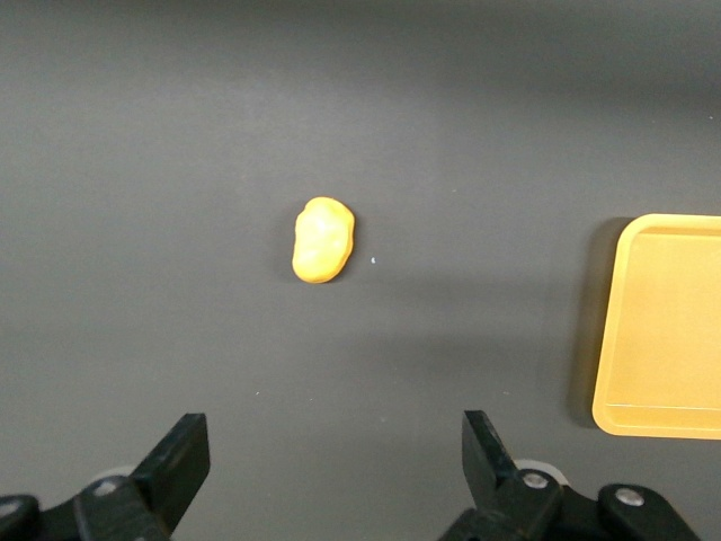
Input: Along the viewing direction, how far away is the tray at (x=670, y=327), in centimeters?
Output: 51.7 cm.
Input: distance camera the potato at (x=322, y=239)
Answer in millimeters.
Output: 456 mm.
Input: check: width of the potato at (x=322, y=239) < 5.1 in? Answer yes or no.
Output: Yes.
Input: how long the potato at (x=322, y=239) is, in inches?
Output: 3.6 in.
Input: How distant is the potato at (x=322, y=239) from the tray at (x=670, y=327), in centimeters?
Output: 42.6 cm.
